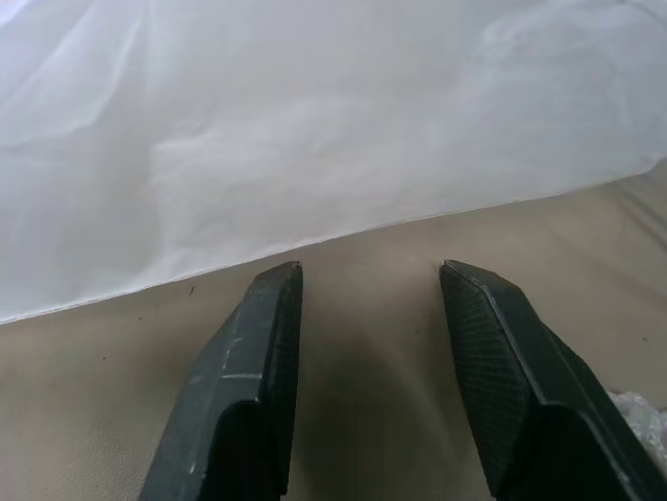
Q1. Depth estimate for the spot at pixel 343,403, please.
A1. 3.7 inches

Q2. Report the depth difference of the spot at pixel 633,275 with respect to the spot at pixel 422,410.
A2. 0.9 inches

Q3. Is the spot at pixel 298,376 out past 7.7 inches from the camera? Write 1 for yes and 0 for no.
A3. 0

